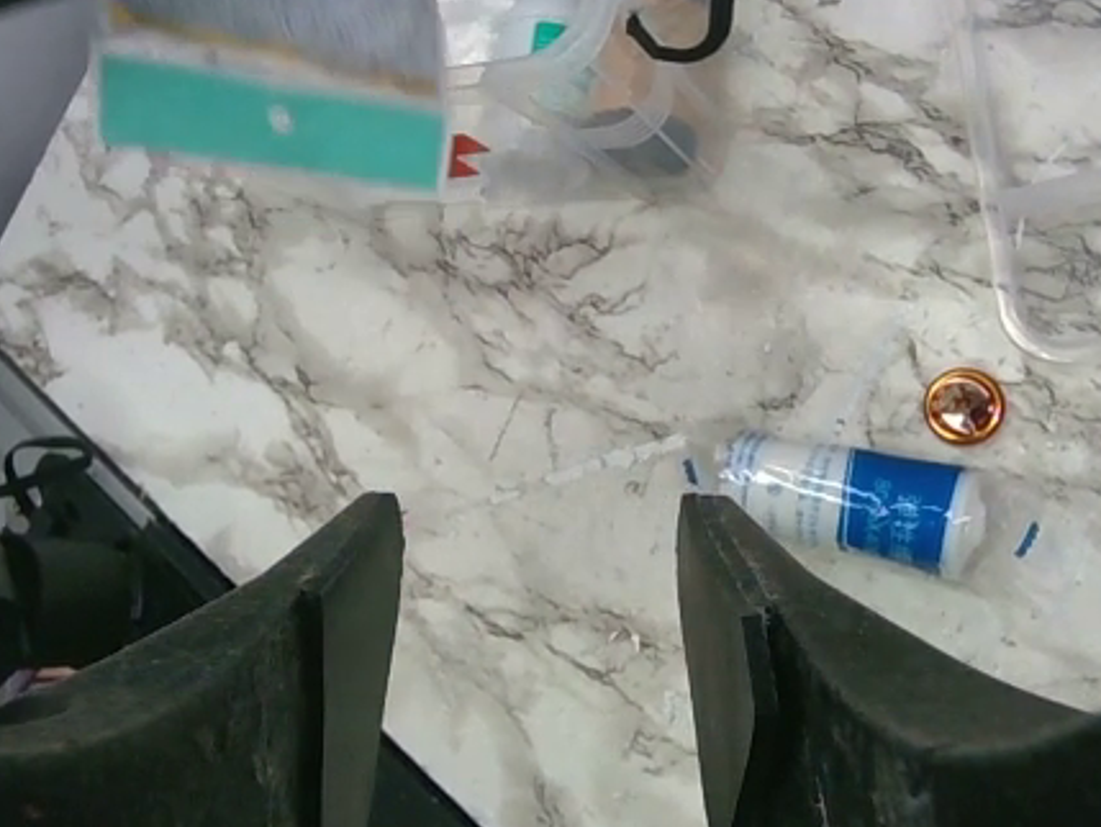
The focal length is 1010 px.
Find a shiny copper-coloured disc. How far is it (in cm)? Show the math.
Position in the image: (966, 407)
Opposite edges: (925, 405), (1004, 405)
Size in pixels = 1004 − 925 = 79 px
Real size ≈ 2.5 cm
Distance from the camera = focal length × real size / size in pixels = 1010 × 2.5 / 79 = 32.0 cm
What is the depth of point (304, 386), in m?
0.482
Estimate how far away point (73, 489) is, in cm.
53.8
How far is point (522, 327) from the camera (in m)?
0.430
